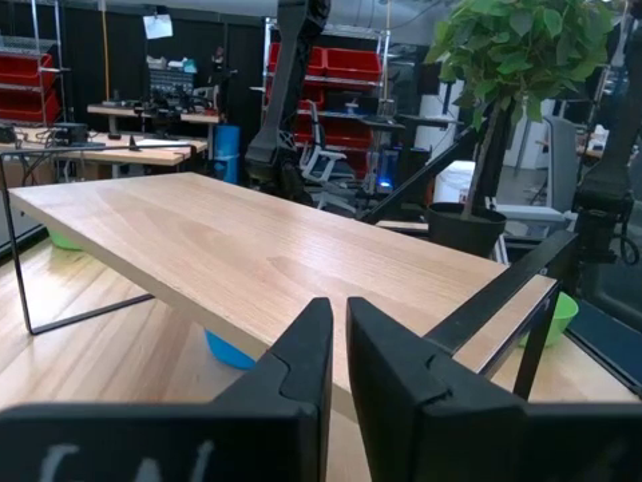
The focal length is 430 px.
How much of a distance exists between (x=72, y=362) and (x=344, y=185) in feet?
10.704

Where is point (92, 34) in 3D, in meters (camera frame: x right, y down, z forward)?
(-1.881, -1.703, 3.473)

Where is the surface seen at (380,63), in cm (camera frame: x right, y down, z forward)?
(48.5, -145.8, 359.5)

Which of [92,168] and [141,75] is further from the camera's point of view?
[141,75]

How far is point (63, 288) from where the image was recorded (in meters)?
0.539

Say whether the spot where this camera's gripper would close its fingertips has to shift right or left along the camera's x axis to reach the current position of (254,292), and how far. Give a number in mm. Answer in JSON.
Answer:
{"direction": "left", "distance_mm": 40}

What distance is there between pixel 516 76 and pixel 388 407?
596 mm

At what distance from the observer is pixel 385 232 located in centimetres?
35.8

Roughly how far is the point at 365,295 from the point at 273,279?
0.052 meters

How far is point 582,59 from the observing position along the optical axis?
22.01 inches

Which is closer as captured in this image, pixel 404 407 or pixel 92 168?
pixel 404 407

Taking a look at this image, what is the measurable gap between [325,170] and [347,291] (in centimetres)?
332.5

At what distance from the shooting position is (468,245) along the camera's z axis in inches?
26.44

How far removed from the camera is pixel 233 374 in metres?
0.423

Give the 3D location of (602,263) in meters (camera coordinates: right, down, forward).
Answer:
(0.534, 0.042, 0.840)

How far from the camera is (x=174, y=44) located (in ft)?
11.653

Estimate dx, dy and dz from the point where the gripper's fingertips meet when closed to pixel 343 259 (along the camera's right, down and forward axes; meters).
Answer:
(0.009, -0.008, 0.178)

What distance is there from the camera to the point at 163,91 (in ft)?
11.566

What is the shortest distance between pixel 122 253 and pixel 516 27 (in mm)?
514

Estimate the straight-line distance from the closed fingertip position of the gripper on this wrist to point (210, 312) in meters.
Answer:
0.111

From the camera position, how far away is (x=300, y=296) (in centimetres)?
22.8

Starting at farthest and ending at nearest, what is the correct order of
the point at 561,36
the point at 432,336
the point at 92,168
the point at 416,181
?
1. the point at 92,168
2. the point at 416,181
3. the point at 561,36
4. the point at 432,336

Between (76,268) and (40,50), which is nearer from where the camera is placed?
(76,268)

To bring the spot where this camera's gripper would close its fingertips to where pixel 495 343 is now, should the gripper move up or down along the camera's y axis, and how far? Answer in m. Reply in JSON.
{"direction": "down", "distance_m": 0.027}

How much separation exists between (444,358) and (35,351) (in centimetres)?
46.1

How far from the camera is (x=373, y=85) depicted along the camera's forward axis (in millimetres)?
3609

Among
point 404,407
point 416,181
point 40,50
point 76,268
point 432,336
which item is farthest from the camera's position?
point 40,50
